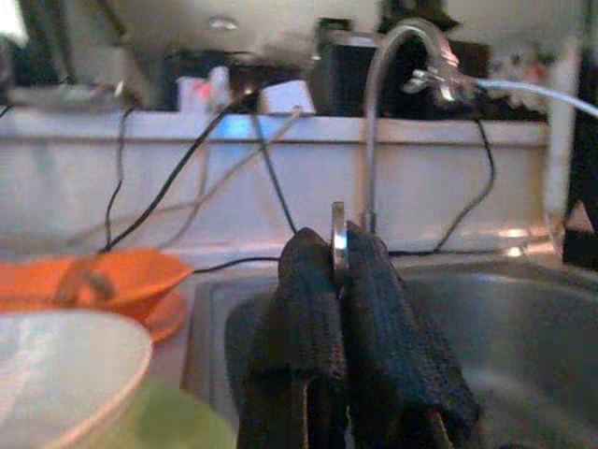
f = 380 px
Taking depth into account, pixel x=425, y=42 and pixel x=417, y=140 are 0.21 m apart.
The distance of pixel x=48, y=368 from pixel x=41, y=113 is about 0.41 m.
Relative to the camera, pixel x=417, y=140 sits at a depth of 0.61 m.
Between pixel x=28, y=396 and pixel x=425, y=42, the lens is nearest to pixel x=28, y=396.
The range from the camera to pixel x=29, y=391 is 0.21 m.
